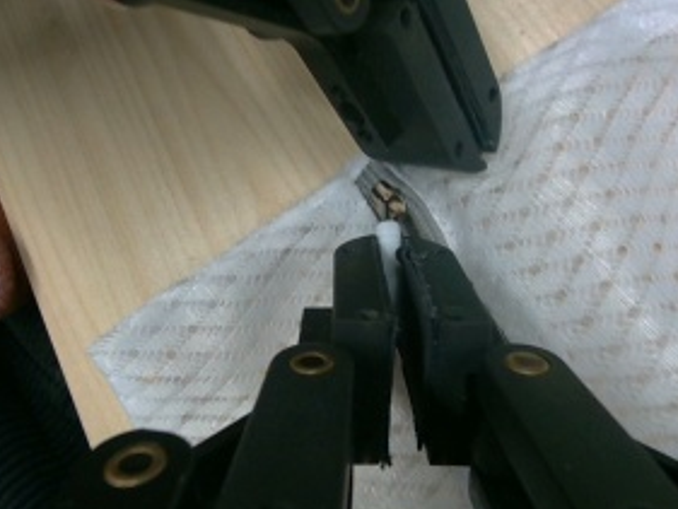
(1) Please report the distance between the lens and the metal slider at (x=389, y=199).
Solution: 117 millimetres
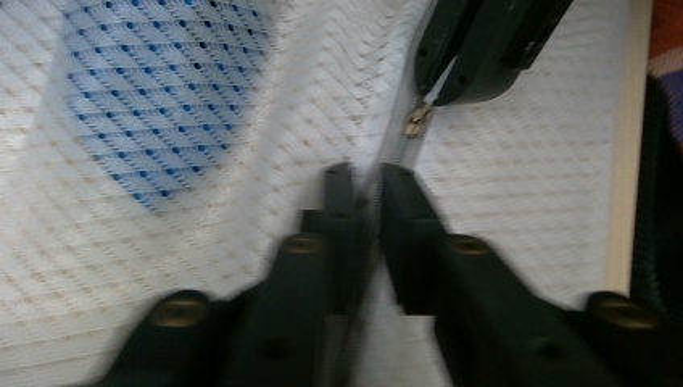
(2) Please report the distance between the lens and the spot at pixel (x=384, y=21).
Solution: 128 millimetres
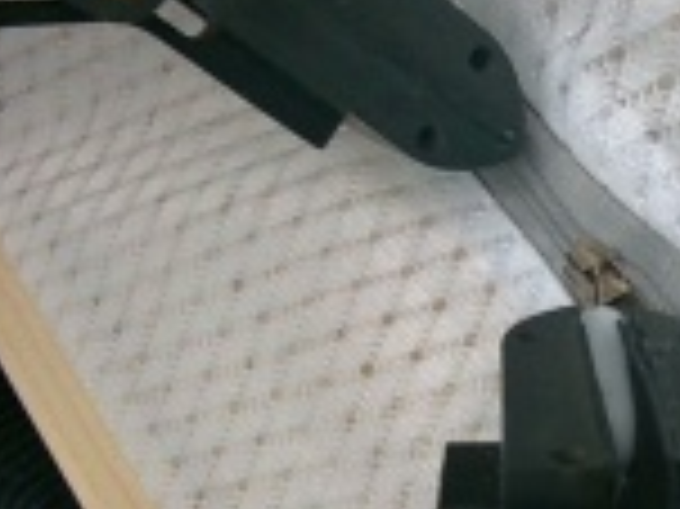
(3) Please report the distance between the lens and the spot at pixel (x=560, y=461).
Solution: 69 millimetres
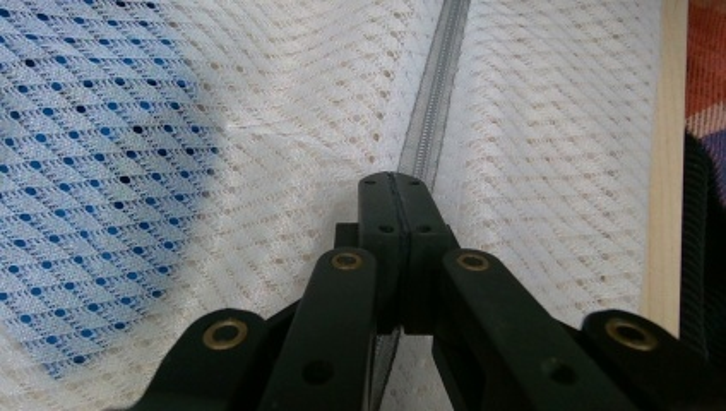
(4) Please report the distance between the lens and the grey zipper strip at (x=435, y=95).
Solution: 127 millimetres
